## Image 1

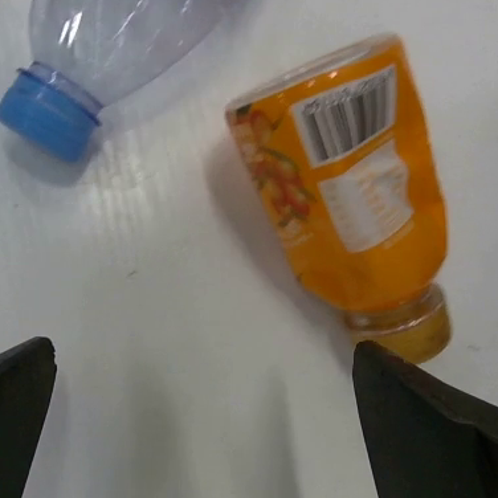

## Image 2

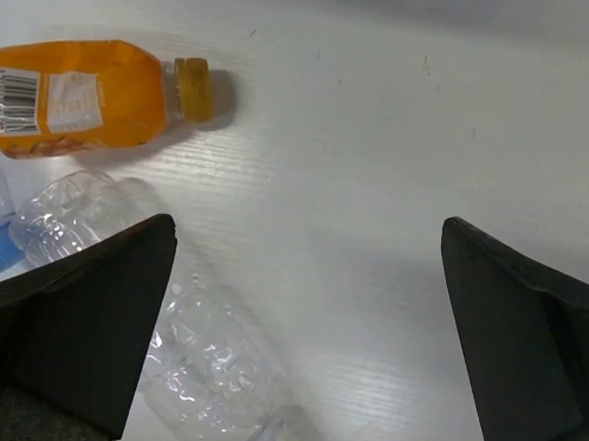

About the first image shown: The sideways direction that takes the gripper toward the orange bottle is right.
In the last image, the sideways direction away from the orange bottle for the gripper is right.
